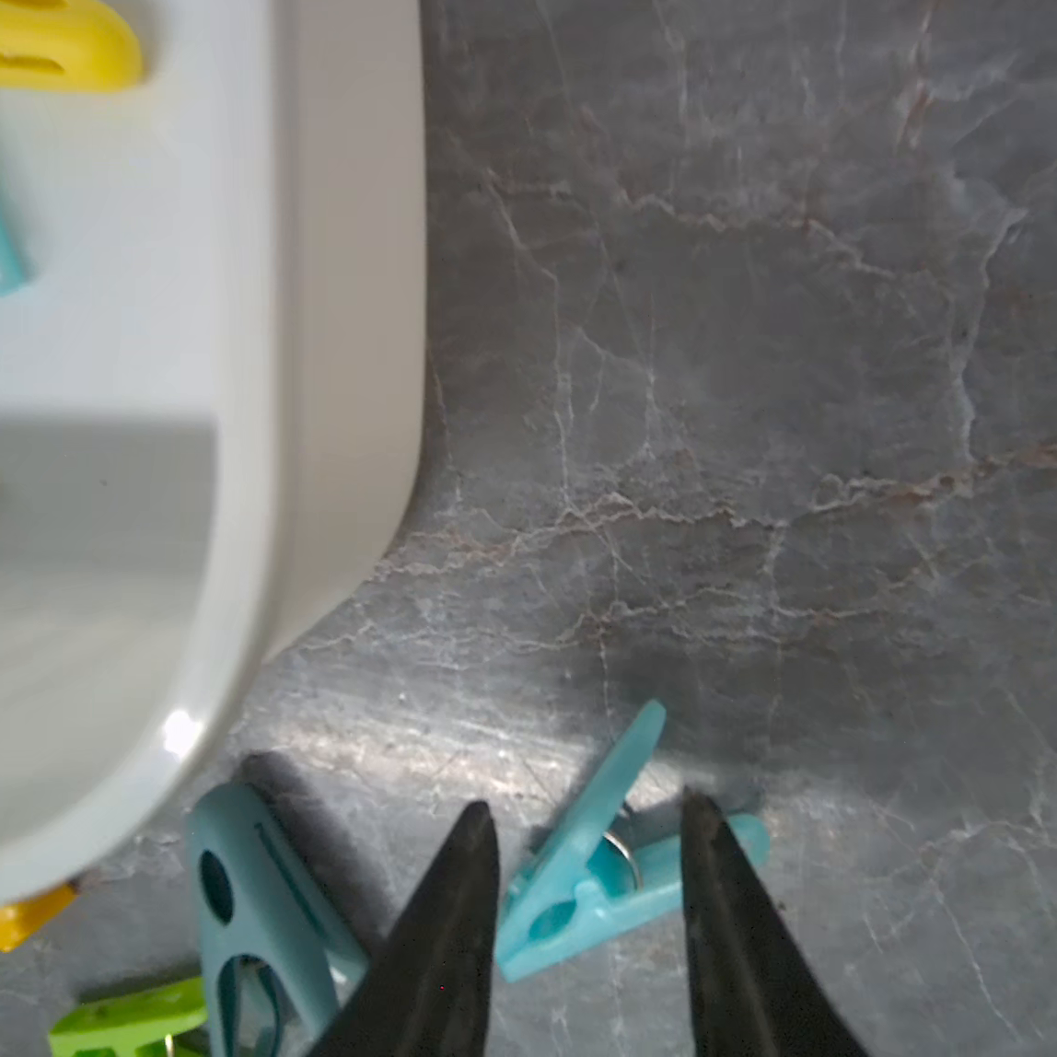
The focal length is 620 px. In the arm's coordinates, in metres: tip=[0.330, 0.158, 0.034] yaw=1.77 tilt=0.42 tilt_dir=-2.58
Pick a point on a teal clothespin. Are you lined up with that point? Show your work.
Teal clothespin: at (598, 871)
Going straight down, the gripper lands at: (599, 758)
Error right in the image ≈ 0.000 m
Error up in the image ≈ -0.018 m
Image right, in the arm's axes = (cos(yaw), sin(yaw)) = (cos(1.77), sin(1.77)) = (-0.198, 0.980)
Image up, in the arm's axes = (-sin(yaw), cos(yaw)) = (-0.980, -0.198)
Move = error right × image right + error up × image up = 0.000 × (-0.198, 0.980) + (-0.018) × (-0.980, -0.198) = (0.018, 0.004) m
Goal = tip + move = (0.330, 0.158) + (0.018, 0.004) = (0.348, 0.162) m
Length of the move = √(0.018² + 0.004²) = 0.018 m
Lined up (within 0.02 m)? 0.018 < 0.02, so yes
